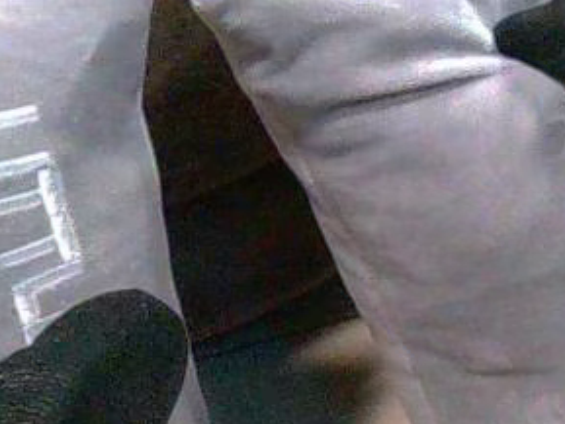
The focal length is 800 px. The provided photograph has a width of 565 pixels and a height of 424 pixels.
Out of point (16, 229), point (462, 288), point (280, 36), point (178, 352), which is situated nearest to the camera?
point (178, 352)

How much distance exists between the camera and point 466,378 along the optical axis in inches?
13.70

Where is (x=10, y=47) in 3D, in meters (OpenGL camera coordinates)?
(-0.075, 0.045, -0.234)

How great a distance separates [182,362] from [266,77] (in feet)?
0.63

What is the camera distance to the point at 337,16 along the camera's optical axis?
263 millimetres

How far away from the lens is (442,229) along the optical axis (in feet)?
0.98

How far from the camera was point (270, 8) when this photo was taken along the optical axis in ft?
0.86

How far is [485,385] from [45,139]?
213mm

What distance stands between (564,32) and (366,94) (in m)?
0.07

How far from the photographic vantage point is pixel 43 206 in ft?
0.78

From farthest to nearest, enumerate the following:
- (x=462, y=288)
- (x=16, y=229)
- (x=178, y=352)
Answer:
(x=462, y=288) > (x=16, y=229) > (x=178, y=352)

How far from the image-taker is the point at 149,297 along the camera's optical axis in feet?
0.32

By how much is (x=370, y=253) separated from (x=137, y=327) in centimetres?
24.5

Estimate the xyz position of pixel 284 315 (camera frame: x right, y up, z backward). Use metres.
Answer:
(0.002, -0.074, -0.569)

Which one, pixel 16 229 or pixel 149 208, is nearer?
pixel 16 229

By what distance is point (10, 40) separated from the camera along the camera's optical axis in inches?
9.21

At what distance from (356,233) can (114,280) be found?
108mm

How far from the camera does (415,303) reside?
1.093ft

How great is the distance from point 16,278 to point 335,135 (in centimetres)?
12.0

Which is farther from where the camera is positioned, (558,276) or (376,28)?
(558,276)

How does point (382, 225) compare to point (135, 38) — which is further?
point (382, 225)

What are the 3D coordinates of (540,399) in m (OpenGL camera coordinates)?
(0.115, -0.084, -0.342)

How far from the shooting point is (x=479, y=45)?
0.894ft
